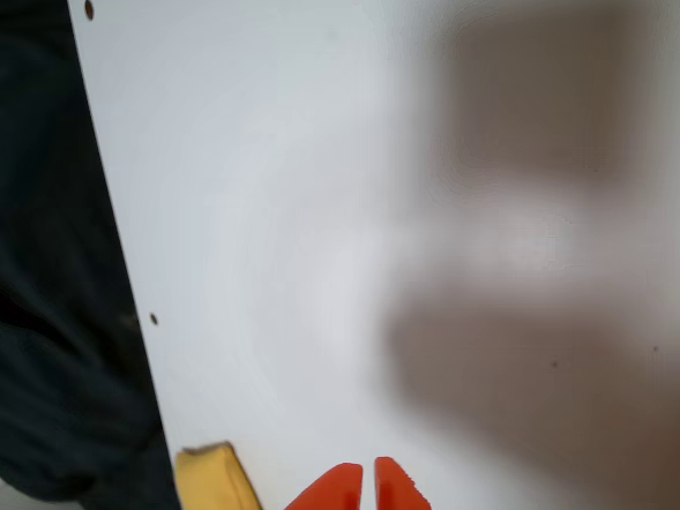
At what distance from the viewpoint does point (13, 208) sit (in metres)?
0.32

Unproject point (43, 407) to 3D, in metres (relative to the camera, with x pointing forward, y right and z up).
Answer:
(0.411, -0.305, -0.157)

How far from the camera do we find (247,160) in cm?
14.3

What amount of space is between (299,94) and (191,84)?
0.181ft

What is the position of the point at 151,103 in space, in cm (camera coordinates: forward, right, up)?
(17.0, -7.8, 6.3)

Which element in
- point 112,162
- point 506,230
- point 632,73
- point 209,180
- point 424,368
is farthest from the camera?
point 112,162

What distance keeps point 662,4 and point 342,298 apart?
0.10 metres

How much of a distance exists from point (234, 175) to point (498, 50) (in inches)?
3.88

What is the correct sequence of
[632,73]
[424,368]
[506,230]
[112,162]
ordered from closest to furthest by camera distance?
[632,73] → [506,230] → [424,368] → [112,162]

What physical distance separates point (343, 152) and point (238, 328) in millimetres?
104

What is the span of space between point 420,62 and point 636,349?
3.10 inches

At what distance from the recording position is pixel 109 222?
0.33 meters

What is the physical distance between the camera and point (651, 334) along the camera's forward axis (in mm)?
81

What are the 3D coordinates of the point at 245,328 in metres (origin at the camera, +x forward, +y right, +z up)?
(0.179, -0.042, -0.033)

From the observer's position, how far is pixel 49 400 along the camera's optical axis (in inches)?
15.87

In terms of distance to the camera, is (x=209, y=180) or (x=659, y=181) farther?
(x=209, y=180)

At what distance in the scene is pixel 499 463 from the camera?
11.3 cm

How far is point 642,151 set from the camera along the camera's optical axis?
0.07m

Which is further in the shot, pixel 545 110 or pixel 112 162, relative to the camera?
pixel 112 162

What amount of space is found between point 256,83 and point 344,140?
38 millimetres

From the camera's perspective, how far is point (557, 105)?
3.13 inches

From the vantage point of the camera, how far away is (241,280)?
0.554 feet

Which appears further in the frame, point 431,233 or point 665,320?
point 431,233
